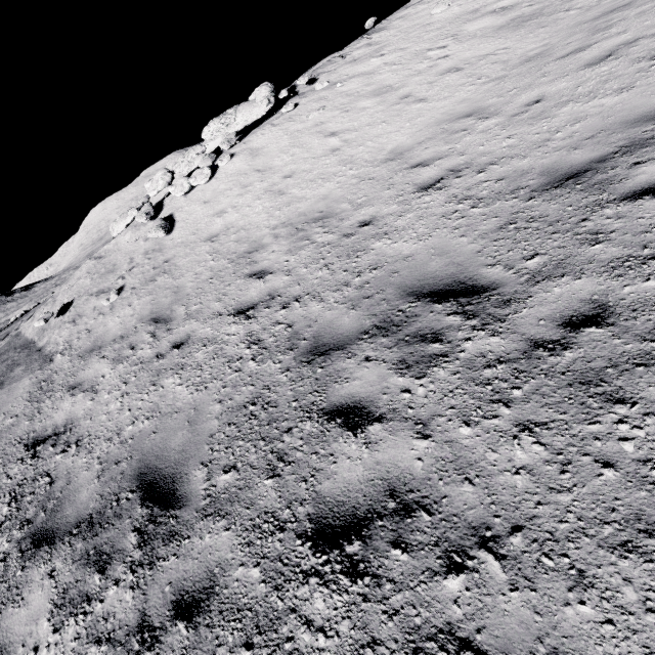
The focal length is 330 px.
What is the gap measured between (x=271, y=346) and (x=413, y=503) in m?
3.03

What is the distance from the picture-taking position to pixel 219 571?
274 centimetres

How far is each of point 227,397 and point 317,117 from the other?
34.3 ft

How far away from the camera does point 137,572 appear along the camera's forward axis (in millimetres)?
3066

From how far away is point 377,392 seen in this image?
340 cm

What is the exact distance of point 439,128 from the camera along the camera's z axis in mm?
7684

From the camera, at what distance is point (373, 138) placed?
8.78m

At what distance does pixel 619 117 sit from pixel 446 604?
673cm

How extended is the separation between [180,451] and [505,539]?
11.6 feet

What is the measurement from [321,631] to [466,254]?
164 inches

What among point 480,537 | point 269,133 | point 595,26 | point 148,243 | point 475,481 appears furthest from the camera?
point 269,133

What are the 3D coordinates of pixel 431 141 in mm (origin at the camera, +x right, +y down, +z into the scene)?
(2354, -4210, 7422)

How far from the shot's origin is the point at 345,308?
4785 mm

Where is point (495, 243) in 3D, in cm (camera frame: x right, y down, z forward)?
(218, -109, 424)

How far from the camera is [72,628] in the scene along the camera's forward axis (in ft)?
9.67

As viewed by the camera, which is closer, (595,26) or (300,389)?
(300,389)

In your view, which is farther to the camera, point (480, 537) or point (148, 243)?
point (148, 243)

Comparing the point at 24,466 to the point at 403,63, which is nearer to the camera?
the point at 24,466

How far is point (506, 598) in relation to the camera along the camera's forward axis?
1.89 meters

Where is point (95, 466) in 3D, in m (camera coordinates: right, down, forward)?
(-3.26, 1.95, 4.61)

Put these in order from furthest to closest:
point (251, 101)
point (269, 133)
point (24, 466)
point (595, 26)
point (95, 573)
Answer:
point (251, 101)
point (269, 133)
point (595, 26)
point (24, 466)
point (95, 573)

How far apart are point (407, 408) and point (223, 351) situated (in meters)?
3.29

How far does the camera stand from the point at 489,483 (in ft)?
7.72
